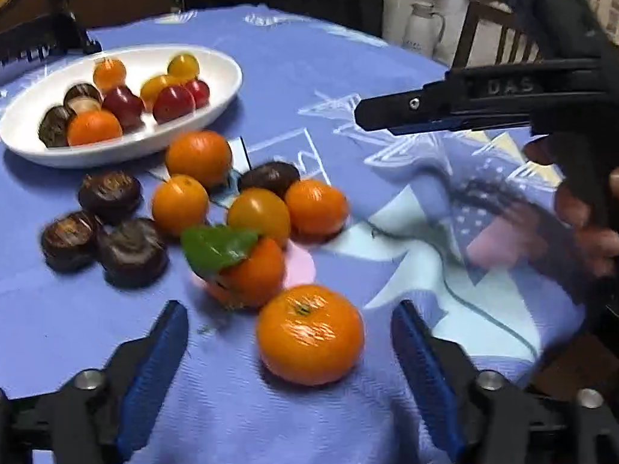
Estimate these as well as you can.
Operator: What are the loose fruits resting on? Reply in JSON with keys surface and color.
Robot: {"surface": "cloth-covered table", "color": "blue"}
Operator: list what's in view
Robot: There are small orange fruits, dark brown roundish items, a white dish of mixed small fruits, a patterned tablecloth, gripper fingers and a hand holding a black tool.
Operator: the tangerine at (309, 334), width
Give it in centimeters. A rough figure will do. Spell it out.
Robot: four centimetres
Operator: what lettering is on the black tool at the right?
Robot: the letters DAS
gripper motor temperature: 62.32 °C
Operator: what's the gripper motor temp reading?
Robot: The gripper motor temperature reads 62.32 °C.
